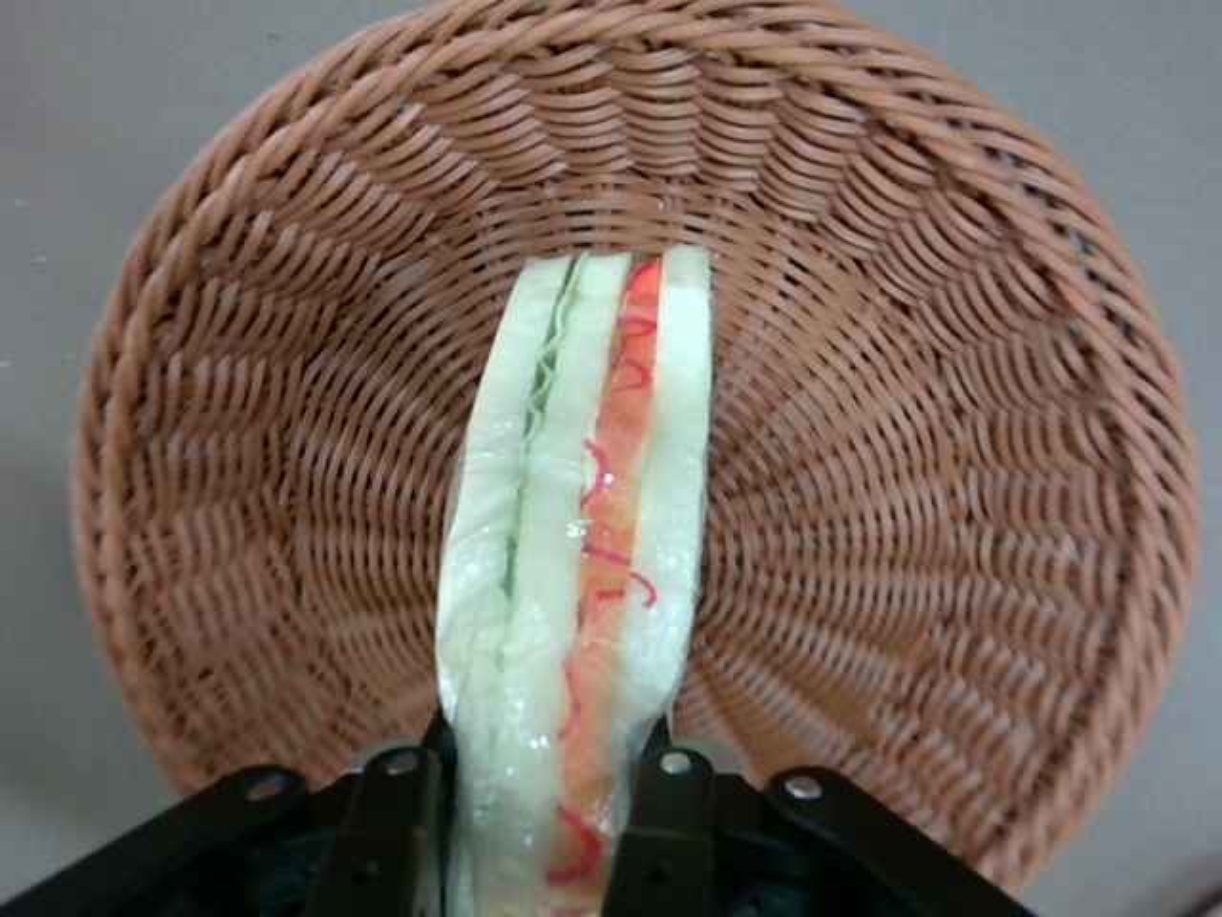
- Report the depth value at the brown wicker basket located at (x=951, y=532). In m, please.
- 0.232 m
